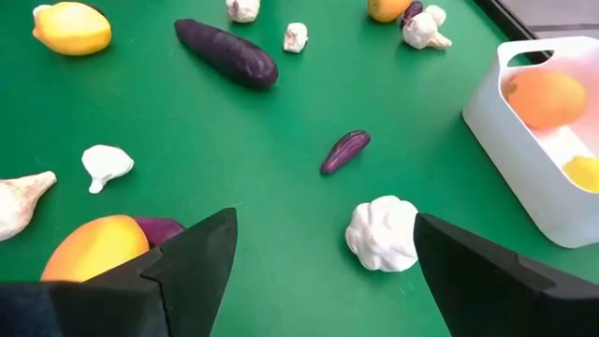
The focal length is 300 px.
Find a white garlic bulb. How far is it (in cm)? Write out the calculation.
Pixel: (384, 233)
Edges: (381, 197), (381, 271)
Span in the image = 271 - 197 = 74 px
Physical span ≈ 5.5 cm
Depth = focal length × physical span / span in the image = 300 × 5.5 / 74 = 22.3 cm
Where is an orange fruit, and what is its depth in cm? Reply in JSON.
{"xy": [94, 252], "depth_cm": 18.2}
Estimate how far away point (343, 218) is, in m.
0.27
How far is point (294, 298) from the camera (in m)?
0.23
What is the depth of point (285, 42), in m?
0.38
